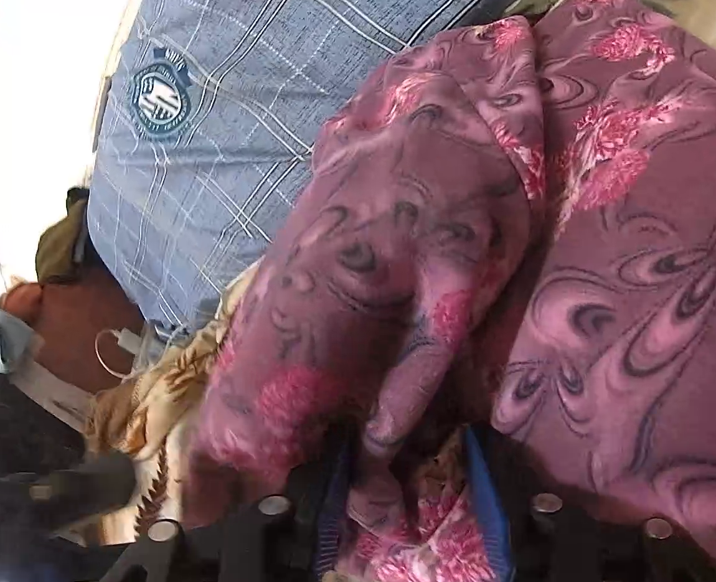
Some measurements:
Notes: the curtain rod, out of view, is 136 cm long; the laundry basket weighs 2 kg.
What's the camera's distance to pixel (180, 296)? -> 611 mm
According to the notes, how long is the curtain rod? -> 136 cm
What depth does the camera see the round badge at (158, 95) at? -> 402 mm
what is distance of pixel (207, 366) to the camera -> 564 mm
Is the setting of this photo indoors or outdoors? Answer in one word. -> indoors
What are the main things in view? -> purple floral cloth, blue cushion-like item, white cable, gripper jaws
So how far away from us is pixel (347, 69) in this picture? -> 314 mm
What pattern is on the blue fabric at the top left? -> crossing white and dark lines
